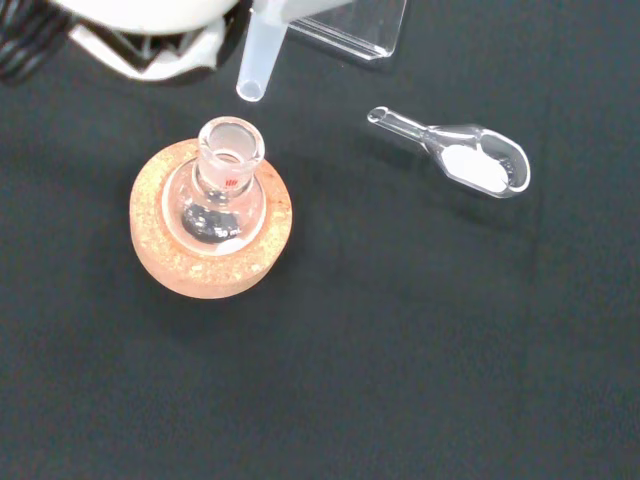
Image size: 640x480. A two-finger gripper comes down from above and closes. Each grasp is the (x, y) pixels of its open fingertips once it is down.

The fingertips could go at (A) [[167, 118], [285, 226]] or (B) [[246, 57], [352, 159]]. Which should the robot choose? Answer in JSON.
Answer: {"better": "A", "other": "misses"}

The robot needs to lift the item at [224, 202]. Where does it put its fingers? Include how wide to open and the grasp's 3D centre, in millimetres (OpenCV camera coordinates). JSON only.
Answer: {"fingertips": [[160, 116], [306, 176]], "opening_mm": 70, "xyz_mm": [-40, -43, 278]}

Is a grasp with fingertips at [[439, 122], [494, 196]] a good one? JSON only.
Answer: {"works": false, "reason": "slips"}

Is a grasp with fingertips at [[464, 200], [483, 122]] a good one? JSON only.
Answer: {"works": true}

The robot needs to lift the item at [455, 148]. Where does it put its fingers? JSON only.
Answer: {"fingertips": [[463, 119], [469, 201]]}

